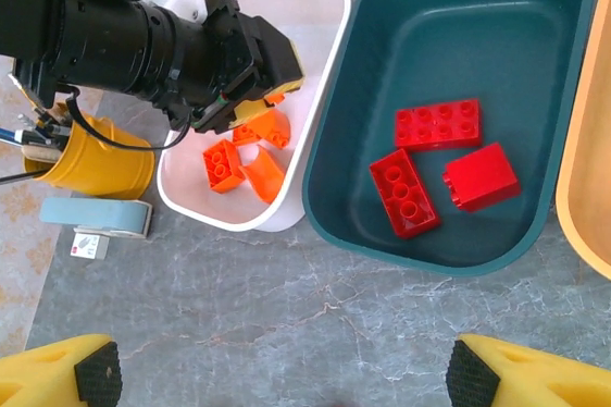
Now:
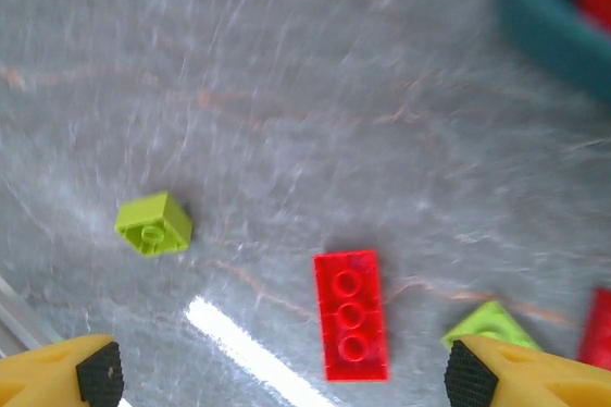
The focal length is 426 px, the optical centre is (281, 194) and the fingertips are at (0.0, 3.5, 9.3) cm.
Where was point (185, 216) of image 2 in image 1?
out of view
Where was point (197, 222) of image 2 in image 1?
out of view
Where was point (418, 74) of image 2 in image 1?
[327, 278]
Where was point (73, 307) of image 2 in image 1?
out of view
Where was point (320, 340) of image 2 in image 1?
out of view
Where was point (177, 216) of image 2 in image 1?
out of view
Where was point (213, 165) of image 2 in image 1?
[234, 382]
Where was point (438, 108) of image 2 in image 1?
[346, 296]
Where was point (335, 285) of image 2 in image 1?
out of view
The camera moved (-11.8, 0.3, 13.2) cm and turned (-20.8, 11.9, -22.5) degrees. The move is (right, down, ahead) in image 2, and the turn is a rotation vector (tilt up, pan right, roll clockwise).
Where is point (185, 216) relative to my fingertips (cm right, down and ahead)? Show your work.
In image 1: out of view, so can't triangulate
Estimated depth ≈ 26.0 cm
Right of the camera = (x - centre x) · depth / focal length = (185 - 281) · 26.0 / 426 = -5.9 cm
Down from the camera = (y - centre y) · depth / focal length = (216 - 194) · 26.0 / 426 = 1.3 cm
Offset = (right, down, depth) - fingertips = (-5.9, 1.3, 26.0) - (0.0, 3.5, 9.3) = (-5.9, -2.2, 16.7) cm
Is that point where the fingertips would close? no
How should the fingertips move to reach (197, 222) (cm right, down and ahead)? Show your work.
In image 1: out of view, so can't triangulate
Estimated depth ≈ 26.5 cm
Right of the camera = (x - centre x) · depth / focal length = (197 - 281) · 26.5 / 426 = -5.2 cm
Down from the camera = (y - centre y) · depth / focal length = (222 - 194) · 26.5 / 426 = 1.7 cm
Offset = (right, down, depth) - fingertips = (-5.2, 1.7, 26.5) - (0.0, 3.5, 9.3) = (-5.2, -1.8, 17.2) cm
Is that point where the fingertips would close? no
